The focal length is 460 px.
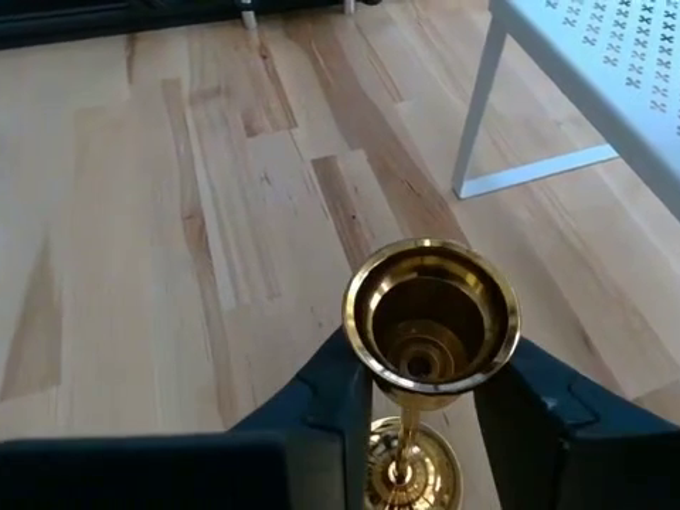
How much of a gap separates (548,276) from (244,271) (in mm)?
211

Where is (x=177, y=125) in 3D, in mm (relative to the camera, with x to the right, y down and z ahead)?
(-135, -109, 399)

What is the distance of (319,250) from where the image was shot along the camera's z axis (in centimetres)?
32.6

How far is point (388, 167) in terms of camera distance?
1.207 feet

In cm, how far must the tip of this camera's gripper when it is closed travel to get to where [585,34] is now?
17.9

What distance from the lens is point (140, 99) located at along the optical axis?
0.417 meters

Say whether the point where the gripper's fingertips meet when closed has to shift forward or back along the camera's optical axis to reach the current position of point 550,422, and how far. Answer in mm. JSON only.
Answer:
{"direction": "back", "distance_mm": 48}

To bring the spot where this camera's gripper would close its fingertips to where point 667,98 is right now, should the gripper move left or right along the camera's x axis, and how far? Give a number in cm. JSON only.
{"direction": "right", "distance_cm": 11.4}

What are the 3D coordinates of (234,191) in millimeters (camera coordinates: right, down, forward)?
(-79, -48, 357)

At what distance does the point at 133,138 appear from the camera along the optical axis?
39.2 centimetres

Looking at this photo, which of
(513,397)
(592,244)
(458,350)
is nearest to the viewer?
(513,397)

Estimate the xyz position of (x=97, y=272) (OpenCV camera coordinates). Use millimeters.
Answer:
(-161, 12, 320)

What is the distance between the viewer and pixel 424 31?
18.63 inches

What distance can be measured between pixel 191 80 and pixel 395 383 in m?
0.423

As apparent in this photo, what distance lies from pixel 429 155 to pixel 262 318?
19.0 cm

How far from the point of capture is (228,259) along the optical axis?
1.060 feet

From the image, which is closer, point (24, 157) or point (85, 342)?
point (85, 342)

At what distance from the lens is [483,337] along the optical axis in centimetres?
8.8

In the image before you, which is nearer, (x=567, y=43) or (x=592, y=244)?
(x=567, y=43)

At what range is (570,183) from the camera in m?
0.354

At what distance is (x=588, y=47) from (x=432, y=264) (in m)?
0.168

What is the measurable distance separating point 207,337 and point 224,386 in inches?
1.33

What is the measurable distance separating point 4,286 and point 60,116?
0.165 metres

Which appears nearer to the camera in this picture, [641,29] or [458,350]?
[458,350]

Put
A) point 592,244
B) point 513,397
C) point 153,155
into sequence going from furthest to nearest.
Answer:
point 153,155, point 592,244, point 513,397

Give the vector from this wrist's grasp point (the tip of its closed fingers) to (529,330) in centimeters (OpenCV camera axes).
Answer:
(10.2, 3.1, 17.9)

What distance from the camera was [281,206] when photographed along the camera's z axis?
1.143 ft
